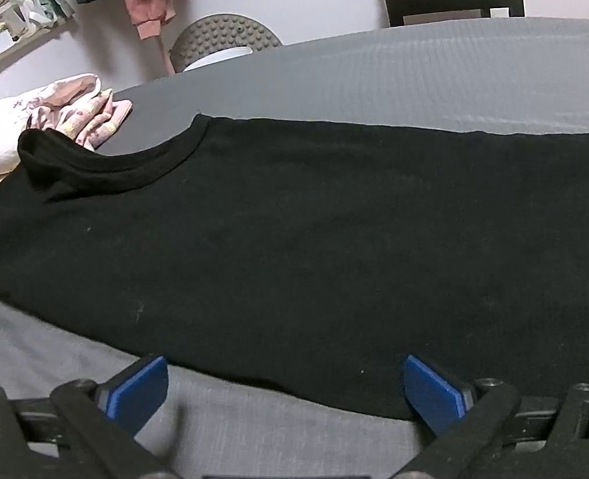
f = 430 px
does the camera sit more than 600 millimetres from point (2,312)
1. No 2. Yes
1. No
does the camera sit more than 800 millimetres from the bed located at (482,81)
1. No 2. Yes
1. No
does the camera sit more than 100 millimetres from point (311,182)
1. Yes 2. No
1. Yes
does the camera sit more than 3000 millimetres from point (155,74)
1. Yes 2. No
2. No
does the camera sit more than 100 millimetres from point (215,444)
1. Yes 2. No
1. Yes
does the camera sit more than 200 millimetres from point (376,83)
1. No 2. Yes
2. Yes
